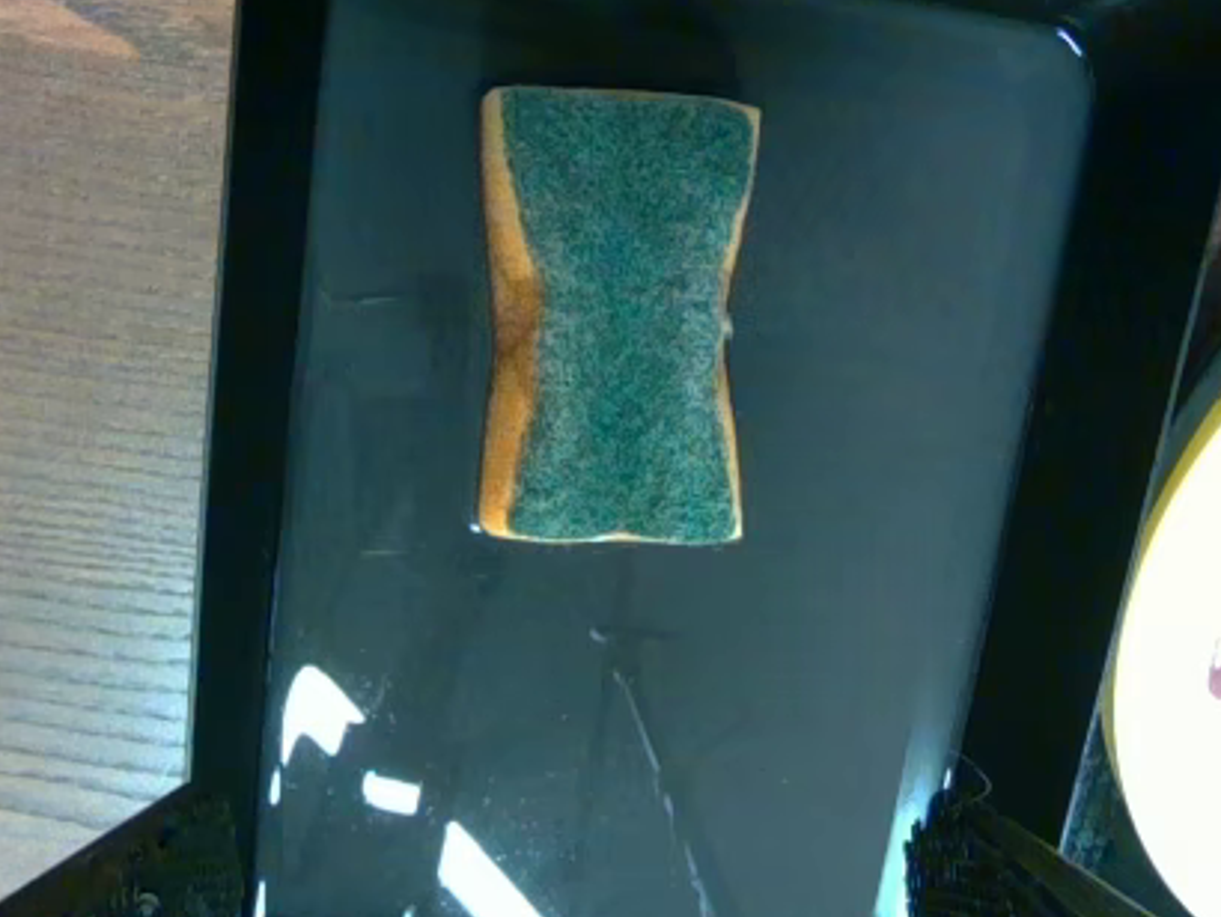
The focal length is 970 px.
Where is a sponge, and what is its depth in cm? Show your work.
Position in the image: (620, 317)
Edge pixels: (613, 541), (622, 89)
Apparent size = √((622 − 613)² + (541 − 89)²) = 452 px
Actual size ≈ 8.8 cm
Distance from the camera = focal length × actual size ÷ apparent size = 970 × 8.8 ÷ 452 = 18.9 cm
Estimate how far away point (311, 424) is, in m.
0.216
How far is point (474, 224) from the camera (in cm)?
21.2
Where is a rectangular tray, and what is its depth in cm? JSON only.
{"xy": [897, 558], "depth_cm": 23.6}
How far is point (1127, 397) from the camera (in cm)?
20.5
